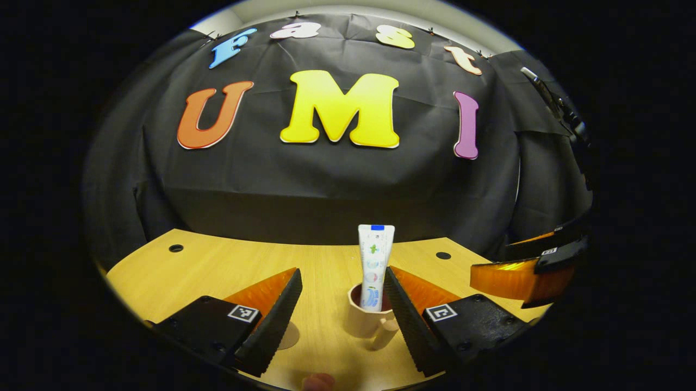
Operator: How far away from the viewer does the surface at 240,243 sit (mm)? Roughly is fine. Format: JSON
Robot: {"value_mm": 391}
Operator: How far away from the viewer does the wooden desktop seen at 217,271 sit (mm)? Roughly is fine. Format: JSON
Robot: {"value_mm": 250}
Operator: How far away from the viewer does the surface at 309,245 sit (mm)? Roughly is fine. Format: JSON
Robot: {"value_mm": 451}
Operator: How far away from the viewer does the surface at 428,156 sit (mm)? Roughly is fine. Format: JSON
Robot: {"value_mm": 477}
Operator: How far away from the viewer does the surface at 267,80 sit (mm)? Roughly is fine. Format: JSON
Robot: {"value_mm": 395}
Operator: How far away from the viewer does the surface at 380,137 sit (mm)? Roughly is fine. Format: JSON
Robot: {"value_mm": 455}
